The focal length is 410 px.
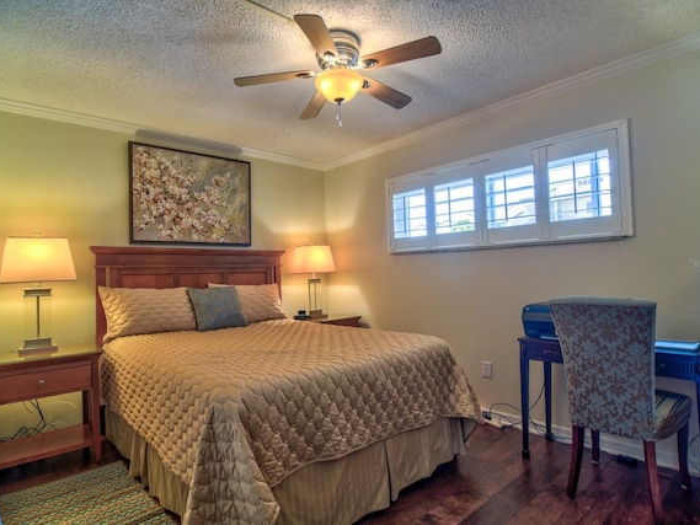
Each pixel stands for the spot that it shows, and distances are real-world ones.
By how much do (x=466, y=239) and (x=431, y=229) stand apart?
36 centimetres

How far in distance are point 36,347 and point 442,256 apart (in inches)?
116

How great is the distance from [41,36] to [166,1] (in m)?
0.76

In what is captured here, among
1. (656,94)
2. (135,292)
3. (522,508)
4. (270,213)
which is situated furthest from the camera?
(270,213)

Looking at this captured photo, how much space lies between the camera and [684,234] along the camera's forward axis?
2310mm

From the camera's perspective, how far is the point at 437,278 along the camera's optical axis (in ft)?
11.4

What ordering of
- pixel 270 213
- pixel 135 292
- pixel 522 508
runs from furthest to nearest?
1. pixel 270 213
2. pixel 135 292
3. pixel 522 508

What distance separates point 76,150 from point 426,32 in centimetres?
260

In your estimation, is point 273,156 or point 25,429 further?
point 273,156

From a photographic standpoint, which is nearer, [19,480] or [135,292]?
[19,480]

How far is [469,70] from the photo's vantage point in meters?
2.53

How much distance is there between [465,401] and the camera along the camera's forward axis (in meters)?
2.32

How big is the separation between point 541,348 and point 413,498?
114 centimetres

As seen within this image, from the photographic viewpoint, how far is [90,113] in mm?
2958

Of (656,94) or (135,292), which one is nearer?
(656,94)

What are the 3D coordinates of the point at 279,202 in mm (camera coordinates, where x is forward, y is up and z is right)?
(4178, 622, -725)

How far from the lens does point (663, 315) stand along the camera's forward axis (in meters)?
2.38

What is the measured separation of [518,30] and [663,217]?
1.35 metres

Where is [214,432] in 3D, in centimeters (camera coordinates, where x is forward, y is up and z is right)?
(147, -62, -49)

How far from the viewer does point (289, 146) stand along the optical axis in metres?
3.92

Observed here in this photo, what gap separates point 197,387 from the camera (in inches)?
64.7

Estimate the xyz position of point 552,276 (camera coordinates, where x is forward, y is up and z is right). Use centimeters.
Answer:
(281, -9, 139)

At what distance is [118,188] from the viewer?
10.4ft
